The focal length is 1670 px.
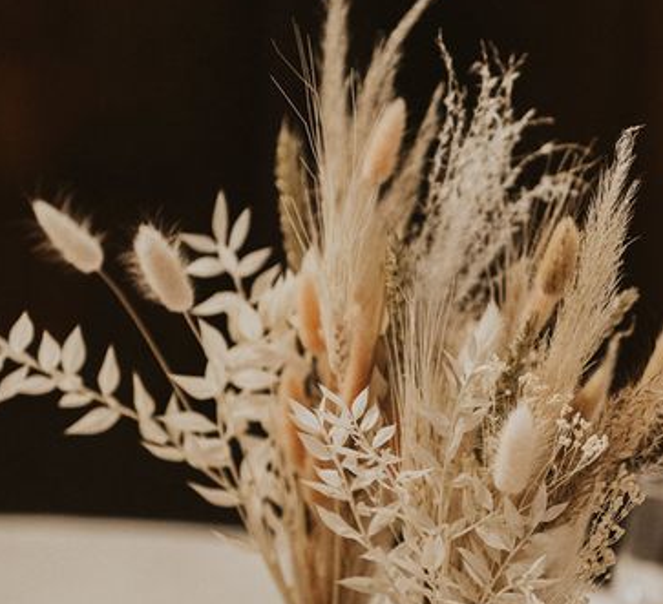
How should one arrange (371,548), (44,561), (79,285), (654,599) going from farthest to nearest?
(79,285), (44,561), (654,599), (371,548)

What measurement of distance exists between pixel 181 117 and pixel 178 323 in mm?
681

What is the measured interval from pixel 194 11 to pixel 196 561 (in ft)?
11.4

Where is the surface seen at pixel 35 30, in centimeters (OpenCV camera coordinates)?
(-90, -83, 519)

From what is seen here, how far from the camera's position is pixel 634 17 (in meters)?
5.45

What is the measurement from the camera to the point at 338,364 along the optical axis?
2.64 ft

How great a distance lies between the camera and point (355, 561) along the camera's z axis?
83 cm

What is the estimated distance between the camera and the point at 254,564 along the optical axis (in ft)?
5.80

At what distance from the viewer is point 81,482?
4907mm

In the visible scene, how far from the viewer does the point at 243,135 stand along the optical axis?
5.13 meters

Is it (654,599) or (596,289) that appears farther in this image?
(654,599)

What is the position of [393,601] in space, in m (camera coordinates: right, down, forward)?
(0.03, 0.14, 0.77)

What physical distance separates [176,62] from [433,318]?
14.5 ft

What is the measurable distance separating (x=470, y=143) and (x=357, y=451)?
15cm

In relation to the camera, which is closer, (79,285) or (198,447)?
(198,447)

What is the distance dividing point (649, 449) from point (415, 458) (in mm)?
115

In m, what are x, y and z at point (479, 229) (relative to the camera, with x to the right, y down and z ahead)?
(0.07, -0.03, 0.78)

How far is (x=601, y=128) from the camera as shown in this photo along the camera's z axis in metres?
5.49

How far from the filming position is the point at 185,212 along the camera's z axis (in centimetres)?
516

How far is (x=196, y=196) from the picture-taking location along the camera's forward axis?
5.17 meters

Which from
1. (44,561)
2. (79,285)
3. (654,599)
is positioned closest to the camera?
(654,599)

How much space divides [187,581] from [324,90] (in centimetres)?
101

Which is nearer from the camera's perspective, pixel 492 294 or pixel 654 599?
pixel 492 294
